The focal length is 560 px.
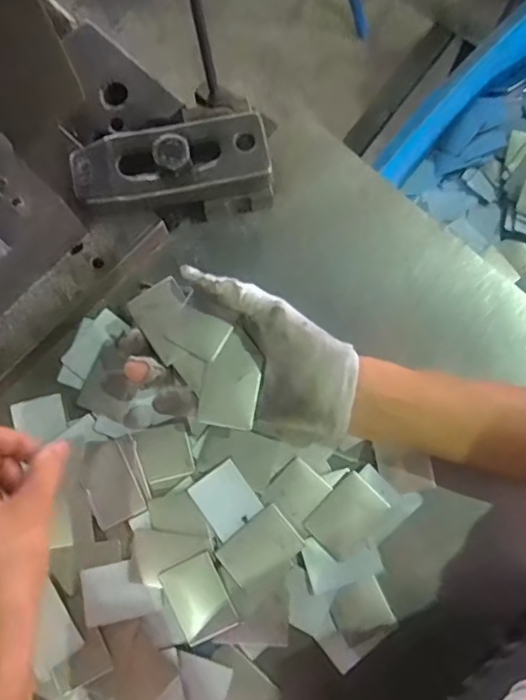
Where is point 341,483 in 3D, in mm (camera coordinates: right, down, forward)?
(51, 87, 368)

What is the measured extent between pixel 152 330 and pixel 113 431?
0.254 feet

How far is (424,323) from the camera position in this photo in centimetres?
42.4

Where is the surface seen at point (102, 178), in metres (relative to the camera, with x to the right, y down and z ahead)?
(-0.108, -0.115, 0.377)

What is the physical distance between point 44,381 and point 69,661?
17.7 cm

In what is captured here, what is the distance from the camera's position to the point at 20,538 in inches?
10.46

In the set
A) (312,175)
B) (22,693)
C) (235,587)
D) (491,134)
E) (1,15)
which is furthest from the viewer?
(491,134)

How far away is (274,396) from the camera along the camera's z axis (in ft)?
1.11

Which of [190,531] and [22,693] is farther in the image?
[190,531]

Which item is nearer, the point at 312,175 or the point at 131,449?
the point at 131,449

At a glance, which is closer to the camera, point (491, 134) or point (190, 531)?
point (190, 531)

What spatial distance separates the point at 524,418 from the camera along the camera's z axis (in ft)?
1.02

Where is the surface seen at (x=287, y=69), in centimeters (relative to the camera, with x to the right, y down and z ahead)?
(6.0, -67.8, 135.9)

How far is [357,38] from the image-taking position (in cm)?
131.0

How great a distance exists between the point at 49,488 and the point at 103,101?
11.68 inches

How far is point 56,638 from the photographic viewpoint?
0.35 meters

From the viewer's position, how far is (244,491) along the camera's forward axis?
0.36 meters

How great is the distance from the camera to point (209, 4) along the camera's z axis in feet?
4.51

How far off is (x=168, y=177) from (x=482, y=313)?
0.795 feet

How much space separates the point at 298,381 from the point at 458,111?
1.554 feet

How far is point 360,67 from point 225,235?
1111mm

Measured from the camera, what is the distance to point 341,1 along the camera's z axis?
4.342ft

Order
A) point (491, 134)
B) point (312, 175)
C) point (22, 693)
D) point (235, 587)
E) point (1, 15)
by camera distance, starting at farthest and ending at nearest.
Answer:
point (491, 134)
point (312, 175)
point (235, 587)
point (22, 693)
point (1, 15)
